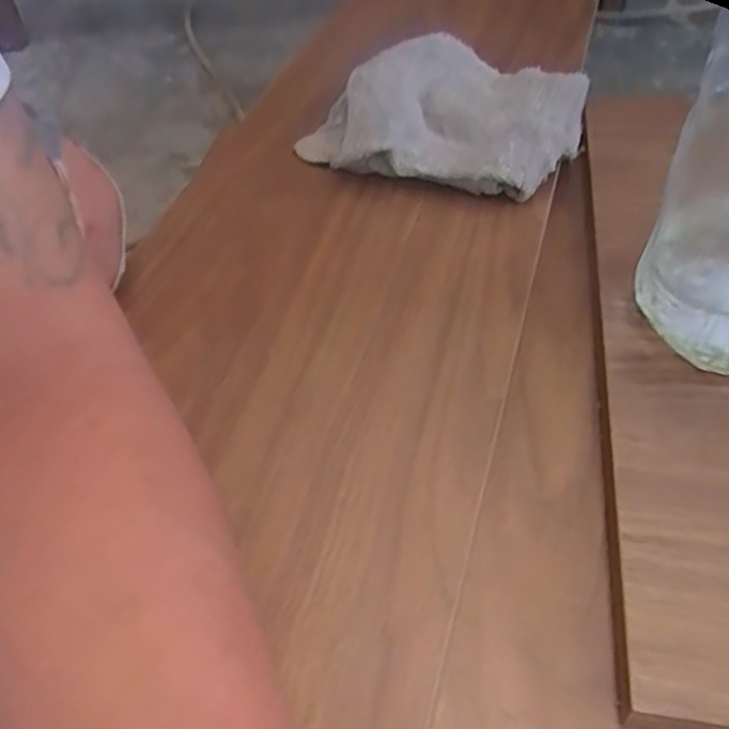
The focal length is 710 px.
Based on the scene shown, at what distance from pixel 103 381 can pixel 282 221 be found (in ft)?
0.67

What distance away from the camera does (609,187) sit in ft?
1.60

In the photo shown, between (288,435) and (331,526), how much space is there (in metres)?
0.05

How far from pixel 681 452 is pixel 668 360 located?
0.05m

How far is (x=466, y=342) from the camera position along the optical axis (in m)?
0.36

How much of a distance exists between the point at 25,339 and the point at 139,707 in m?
0.12

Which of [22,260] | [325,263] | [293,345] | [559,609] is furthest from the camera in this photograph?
[325,263]

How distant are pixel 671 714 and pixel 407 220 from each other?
0.29 meters

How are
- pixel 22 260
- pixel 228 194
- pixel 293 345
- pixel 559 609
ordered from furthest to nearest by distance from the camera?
pixel 228 194 > pixel 293 345 > pixel 559 609 > pixel 22 260

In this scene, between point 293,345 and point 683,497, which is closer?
point 683,497

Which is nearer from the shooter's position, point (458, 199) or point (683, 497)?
point (683, 497)

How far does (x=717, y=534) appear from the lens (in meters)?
0.28

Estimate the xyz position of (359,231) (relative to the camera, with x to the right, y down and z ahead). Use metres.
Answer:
(-0.003, -0.080, 0.426)

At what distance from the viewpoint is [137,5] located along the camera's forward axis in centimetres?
112.6

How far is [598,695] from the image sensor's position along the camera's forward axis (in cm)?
25.7

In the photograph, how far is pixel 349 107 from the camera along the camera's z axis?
46.8 centimetres

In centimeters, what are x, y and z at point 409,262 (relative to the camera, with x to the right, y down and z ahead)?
(2.6, -5.9, 40.6)

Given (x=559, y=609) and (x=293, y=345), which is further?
(x=293, y=345)

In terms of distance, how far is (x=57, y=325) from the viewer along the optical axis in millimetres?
245

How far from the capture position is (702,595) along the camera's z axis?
0.26 metres

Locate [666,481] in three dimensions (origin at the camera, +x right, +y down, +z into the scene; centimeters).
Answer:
(12.7, 4.9, 29.8)

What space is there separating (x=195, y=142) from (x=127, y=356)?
2.249 ft

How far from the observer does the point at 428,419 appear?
32.7cm
